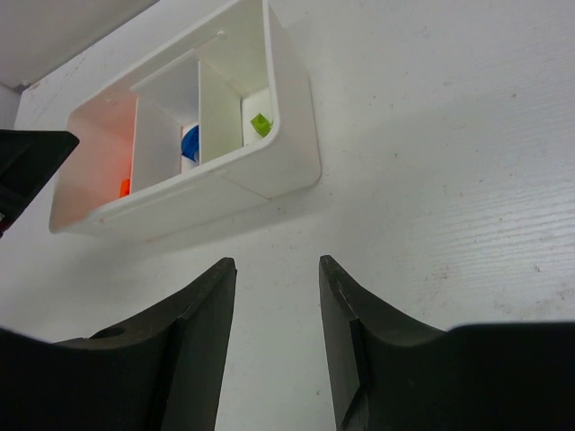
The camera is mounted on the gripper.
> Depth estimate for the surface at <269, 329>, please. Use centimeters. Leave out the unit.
29.5
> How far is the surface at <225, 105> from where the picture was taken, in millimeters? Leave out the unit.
340
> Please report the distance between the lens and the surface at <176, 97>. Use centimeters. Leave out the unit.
36.6
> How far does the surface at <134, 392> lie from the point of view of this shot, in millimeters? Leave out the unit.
55
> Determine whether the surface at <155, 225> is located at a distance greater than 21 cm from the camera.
Yes
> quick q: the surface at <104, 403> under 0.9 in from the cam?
No
